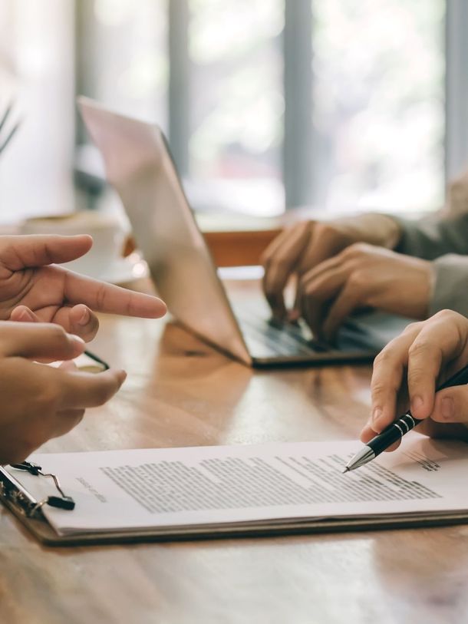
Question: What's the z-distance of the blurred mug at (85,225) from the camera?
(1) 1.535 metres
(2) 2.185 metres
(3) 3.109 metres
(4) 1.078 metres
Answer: 1

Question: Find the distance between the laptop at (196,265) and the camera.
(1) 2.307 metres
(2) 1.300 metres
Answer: 2

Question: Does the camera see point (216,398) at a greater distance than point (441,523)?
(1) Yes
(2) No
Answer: 1

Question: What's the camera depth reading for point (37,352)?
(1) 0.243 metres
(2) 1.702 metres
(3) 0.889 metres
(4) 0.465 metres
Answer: 3

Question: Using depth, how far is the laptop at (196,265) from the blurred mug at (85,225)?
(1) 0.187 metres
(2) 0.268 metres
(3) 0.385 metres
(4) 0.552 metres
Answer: 2

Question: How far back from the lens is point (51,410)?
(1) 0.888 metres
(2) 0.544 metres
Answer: 1

